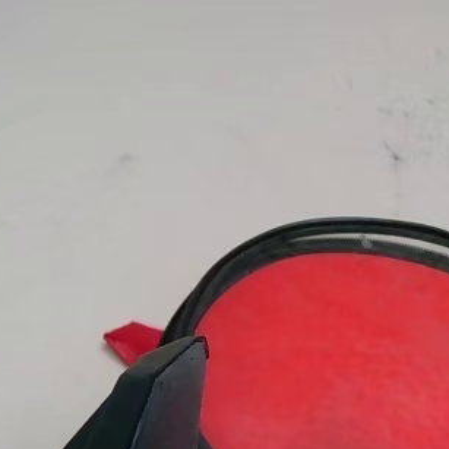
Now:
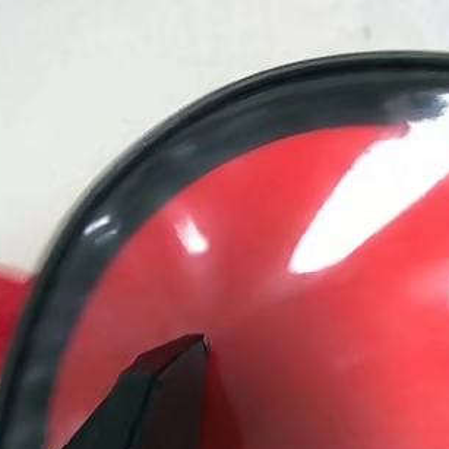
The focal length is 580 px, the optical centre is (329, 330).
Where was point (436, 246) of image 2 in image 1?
[411, 312]
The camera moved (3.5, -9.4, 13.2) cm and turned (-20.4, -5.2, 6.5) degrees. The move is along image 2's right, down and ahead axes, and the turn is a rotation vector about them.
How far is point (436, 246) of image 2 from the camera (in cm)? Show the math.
Same point in image 1: (411, 312)
Lens distortion: small
Corrected for the turn = (411, 312) rotated by (20.4, 5.2, -6.5) degrees = (460, 78)
Parallax in y = 78 − 246 = -168 px
Pixels from centre = 78 − 330 = -252 px
Depth = (focal length × move down − pixels from centre × move ahead) / parallax = (580 × (-9.4) − (-252) × 13.2) / (-168) = (-5452 − (-3326.4)) / (-168) = -2125.6 / (-168) = 12.7 cm
